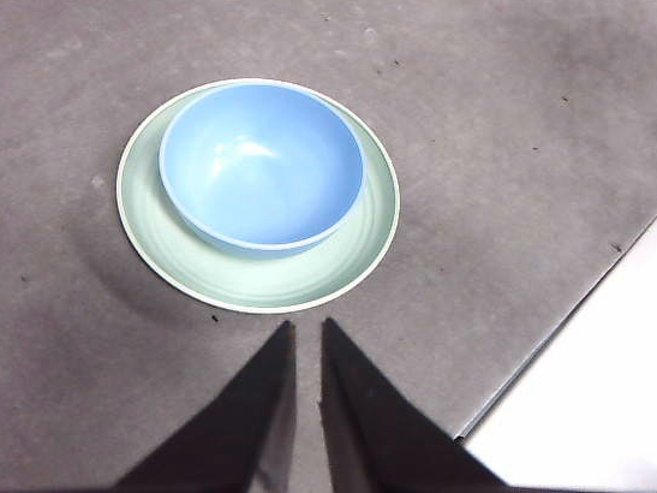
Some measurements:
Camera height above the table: 13.6 inches
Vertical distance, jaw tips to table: 9.0 inches
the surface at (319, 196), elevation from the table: 0.7 inches
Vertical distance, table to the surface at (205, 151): 0.9 inches
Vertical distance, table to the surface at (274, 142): 0.7 inches
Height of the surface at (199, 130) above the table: 1.4 inches
